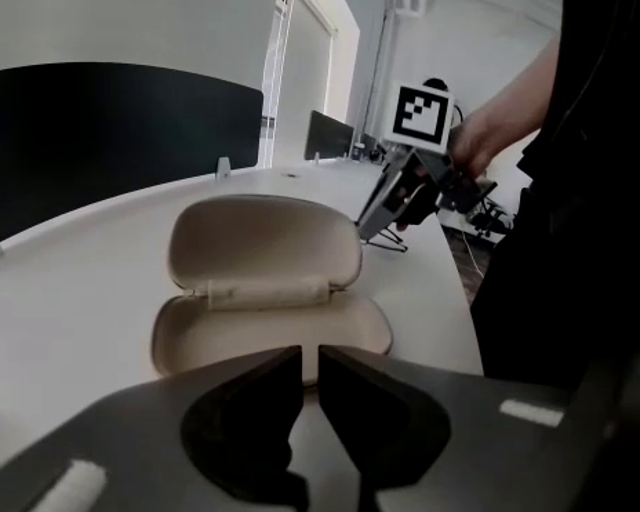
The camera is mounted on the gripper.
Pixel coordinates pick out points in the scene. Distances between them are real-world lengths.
**Question:** I'm wondering how far the point at (399, 326) is from the point at (334, 338). No need to be exact.
**Answer:** 3 inches

**Question:** Using depth, how far is the point at (370, 129) from the point at (417, 260)? No need to be exact.
**Answer:** 103 inches

**Question:** Determine whether the point at (341, 184) is positioned at a distance of less than 20 inches from the camera. True or false?
**Answer:** False

**Question:** Please determine how far apart the point at (148, 369) and the point at (341, 184) are. No need to be exact.
**Answer:** 27 inches

**Question:** What's the depth of the point at (117, 236) in this frame? No need to be exact.
**Answer:** 8 inches

**Question:** What is the depth value of the point at (334, 338)? No need to be exact.
**Answer:** 6 inches

